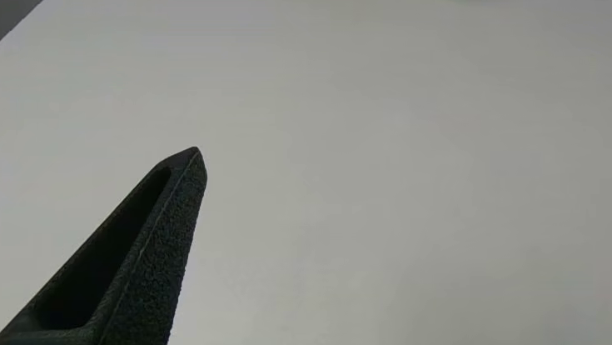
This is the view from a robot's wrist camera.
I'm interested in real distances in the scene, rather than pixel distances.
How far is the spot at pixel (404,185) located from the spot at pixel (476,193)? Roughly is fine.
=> 4 cm
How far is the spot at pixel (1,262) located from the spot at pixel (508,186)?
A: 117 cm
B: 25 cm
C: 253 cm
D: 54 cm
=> B
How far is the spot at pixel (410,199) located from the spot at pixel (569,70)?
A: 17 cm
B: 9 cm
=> A
